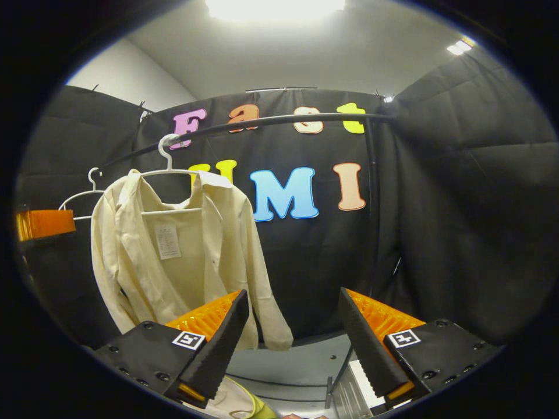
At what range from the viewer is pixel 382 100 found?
0.992 metres

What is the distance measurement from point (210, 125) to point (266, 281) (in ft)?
3.449

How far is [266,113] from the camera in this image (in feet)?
3.268

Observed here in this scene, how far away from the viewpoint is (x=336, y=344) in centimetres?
97.4

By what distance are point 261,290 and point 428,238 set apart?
81.9cm

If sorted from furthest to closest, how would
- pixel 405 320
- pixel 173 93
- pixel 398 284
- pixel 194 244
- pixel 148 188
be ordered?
pixel 173 93 > pixel 398 284 > pixel 194 244 > pixel 148 188 > pixel 405 320

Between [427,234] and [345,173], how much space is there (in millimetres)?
589

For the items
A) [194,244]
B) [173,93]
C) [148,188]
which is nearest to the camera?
[148,188]

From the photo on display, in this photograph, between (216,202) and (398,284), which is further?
(398,284)

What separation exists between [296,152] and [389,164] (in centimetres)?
57.6

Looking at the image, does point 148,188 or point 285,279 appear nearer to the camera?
point 148,188

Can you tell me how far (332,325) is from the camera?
103.7 cm

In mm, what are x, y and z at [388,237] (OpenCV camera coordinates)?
(644, 186, 962)

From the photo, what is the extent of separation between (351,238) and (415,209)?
417 millimetres

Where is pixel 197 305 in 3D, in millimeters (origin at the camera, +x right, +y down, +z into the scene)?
(-227, 291, 404)

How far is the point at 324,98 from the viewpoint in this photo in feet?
3.255

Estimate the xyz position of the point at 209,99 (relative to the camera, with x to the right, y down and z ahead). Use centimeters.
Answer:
(-49.3, -85.5, 99.7)

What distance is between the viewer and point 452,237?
0.535 metres

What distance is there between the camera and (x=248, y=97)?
99.8 cm

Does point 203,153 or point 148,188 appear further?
point 203,153

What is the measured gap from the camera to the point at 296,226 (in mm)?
991

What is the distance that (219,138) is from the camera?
99.8 cm

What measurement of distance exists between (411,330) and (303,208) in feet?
3.061
